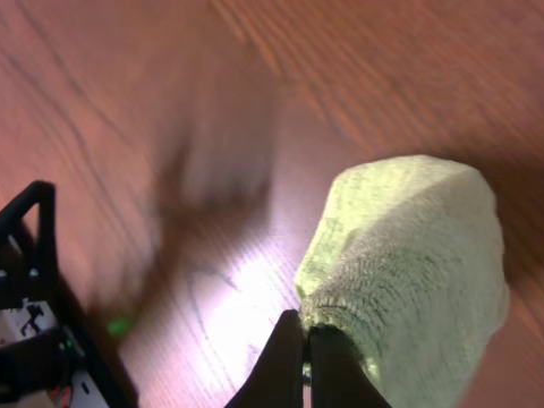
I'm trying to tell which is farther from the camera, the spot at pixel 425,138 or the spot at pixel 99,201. The spot at pixel 99,201
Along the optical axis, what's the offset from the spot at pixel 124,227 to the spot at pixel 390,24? -12.0 centimeters
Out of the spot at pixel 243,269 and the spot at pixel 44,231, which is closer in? The spot at pixel 44,231
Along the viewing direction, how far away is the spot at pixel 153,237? 43.8 centimeters
